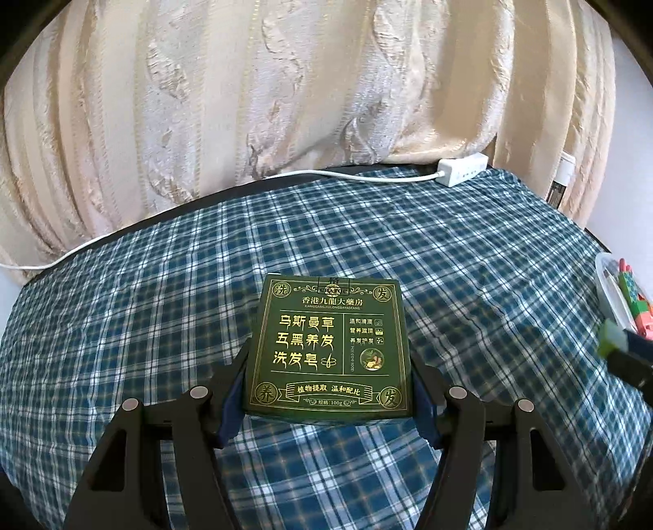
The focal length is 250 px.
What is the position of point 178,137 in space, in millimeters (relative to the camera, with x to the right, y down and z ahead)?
(-221, -206, 285)

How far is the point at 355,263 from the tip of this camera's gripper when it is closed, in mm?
127

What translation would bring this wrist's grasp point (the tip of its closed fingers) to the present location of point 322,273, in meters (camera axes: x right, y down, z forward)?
(-0.004, -0.037, 0.106)

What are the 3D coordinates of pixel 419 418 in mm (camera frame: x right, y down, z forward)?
(33, 52, 76)

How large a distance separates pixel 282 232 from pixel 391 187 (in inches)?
7.79

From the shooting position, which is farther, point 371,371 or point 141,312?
point 141,312

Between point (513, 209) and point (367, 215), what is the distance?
272 millimetres

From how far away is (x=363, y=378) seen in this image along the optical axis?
3.51 inches

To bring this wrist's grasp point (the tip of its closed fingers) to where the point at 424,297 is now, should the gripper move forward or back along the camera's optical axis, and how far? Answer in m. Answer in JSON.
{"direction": "forward", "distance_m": 0.080}

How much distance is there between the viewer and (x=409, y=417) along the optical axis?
0.266 ft

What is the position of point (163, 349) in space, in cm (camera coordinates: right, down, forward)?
(-13.9, 6.3, 17.6)

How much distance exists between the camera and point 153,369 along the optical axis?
0.529ft

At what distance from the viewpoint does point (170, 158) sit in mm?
301

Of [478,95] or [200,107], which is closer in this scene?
[200,107]

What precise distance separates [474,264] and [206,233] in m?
0.323

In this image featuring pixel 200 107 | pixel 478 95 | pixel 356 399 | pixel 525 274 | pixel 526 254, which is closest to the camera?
pixel 356 399

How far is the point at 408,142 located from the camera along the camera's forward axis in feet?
1.315

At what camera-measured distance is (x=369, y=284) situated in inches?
4.56

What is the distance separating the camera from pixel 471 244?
0.266 m

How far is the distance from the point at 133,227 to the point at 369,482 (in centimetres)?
46.7

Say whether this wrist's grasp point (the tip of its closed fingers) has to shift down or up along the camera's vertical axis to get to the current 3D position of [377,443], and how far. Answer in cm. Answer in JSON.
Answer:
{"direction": "down", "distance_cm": 6.7}

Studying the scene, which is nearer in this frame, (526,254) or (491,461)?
(491,461)

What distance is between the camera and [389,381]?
0.088m

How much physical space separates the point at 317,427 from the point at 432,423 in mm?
93

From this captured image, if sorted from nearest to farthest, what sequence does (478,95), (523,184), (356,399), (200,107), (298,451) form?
(356,399), (298,451), (200,107), (478,95), (523,184)

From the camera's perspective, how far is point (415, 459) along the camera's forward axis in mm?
117

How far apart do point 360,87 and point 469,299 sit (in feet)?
0.976
